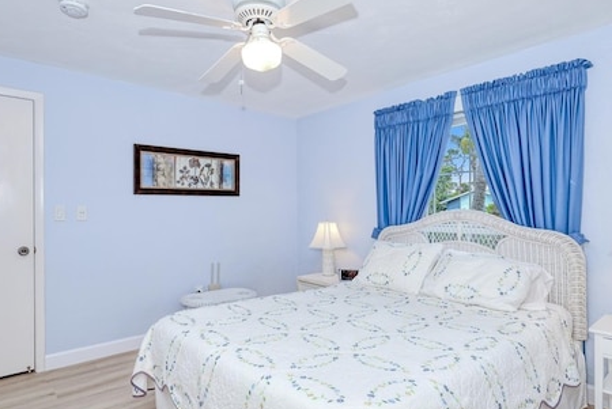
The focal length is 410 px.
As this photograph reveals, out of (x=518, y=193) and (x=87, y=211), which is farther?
(x=87, y=211)

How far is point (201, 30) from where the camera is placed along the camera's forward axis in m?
2.54

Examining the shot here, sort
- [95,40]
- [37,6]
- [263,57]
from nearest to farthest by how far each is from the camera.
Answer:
1. [263,57]
2. [37,6]
3. [95,40]

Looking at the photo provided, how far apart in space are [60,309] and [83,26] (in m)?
2.12

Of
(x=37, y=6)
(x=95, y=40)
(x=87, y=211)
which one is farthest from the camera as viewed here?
(x=87, y=211)

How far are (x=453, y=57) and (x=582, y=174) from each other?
120cm

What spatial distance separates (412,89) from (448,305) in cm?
198

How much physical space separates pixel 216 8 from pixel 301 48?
568 millimetres

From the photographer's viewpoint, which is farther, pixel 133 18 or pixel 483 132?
pixel 483 132

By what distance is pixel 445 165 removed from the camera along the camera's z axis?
349 centimetres

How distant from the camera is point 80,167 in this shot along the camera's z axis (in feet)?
10.9

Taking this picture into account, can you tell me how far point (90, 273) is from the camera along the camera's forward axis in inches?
133

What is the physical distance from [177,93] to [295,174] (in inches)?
62.4

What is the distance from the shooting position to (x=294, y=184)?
478 cm

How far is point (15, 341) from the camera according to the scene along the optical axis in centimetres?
303

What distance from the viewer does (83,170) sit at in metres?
3.35

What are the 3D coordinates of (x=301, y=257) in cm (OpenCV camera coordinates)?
(-6, 62, 474)

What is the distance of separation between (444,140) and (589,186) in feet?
3.58

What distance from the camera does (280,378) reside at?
4.74ft

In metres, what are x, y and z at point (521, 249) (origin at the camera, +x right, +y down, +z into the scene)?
(1.47, 0.31, 2.77)

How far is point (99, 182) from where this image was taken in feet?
11.3

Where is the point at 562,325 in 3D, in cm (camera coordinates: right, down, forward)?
(144, 68, 227)
